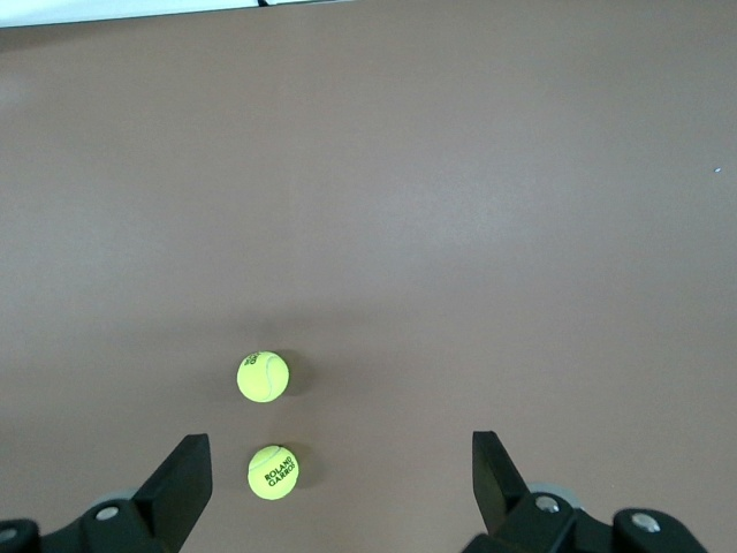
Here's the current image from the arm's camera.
- Would the yellow-green tennis ball at x=261, y=371 go between two walls 0.1 m apart? Answer yes or no.
- Yes
